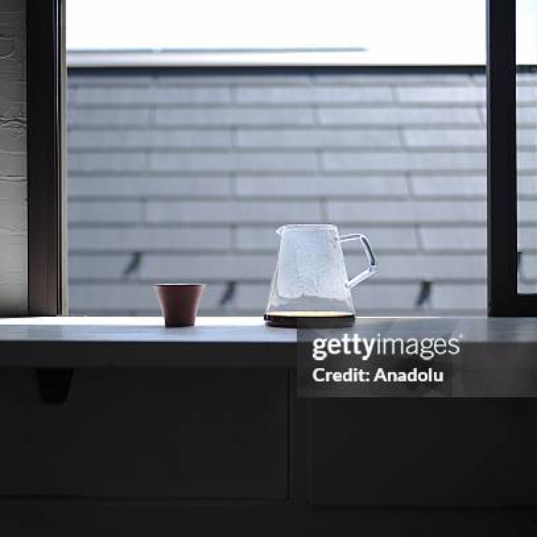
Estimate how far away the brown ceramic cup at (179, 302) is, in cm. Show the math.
Endpoints: (154, 287), (204, 287)
True size ~ 7.8 cm
Apparent size = 204 - 154 = 50 px
Focal length ~ 840 px
Depth = focal length * true size / apparent size = 840 * 7.8 / 50 = 131.0 cm
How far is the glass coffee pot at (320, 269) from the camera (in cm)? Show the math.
Endpoints: (273, 271), (376, 271)
True size ~ 16.3 cm
Apparent size = 376 - 273 = 103 px
Depth = focal length * true size / apparent size = 840 * 16.3 / 103 = 132.9 cm
